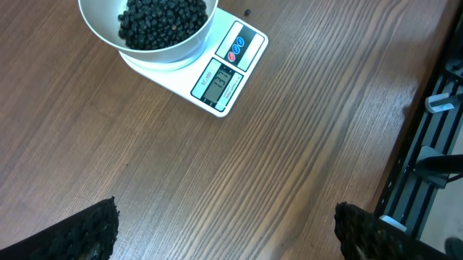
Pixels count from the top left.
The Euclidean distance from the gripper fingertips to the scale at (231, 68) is 0.28 m.
